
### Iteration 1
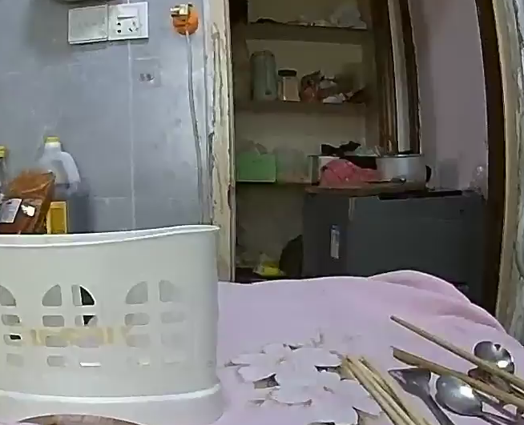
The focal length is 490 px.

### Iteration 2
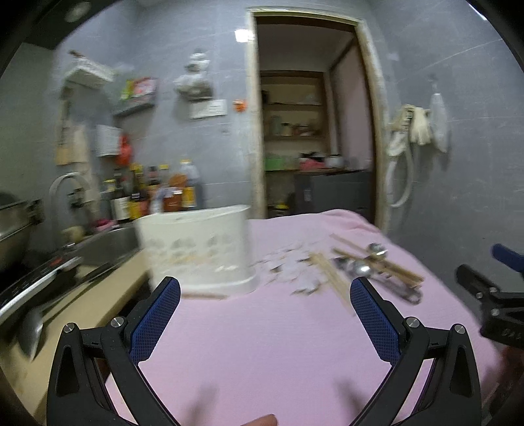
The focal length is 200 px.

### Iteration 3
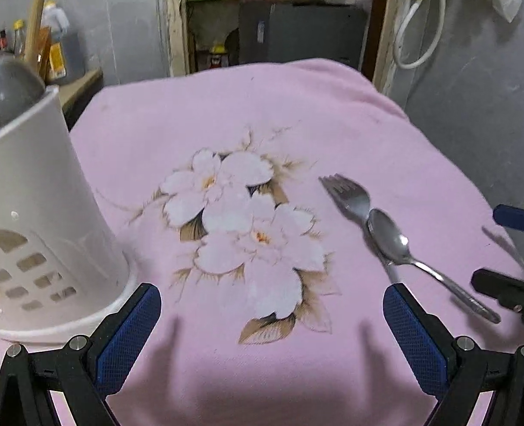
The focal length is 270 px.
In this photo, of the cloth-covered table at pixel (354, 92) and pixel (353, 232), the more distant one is the cloth-covered table at pixel (354, 92).
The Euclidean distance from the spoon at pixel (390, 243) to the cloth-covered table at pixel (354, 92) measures 0.27 m.
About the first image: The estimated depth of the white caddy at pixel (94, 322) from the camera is 0.29 m.
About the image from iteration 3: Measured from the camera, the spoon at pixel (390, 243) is 0.18 m away.
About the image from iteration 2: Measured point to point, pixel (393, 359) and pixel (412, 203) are 1.12 m apart.
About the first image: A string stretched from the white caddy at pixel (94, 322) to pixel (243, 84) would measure 2.13 m.
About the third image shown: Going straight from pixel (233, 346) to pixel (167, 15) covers 0.76 m.
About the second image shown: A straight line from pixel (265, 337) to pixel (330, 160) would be 1.65 m long.
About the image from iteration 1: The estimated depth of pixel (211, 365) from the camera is 0.32 m.
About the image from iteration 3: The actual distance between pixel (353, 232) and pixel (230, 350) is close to 0.12 m.
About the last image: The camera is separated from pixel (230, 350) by 0.13 m.
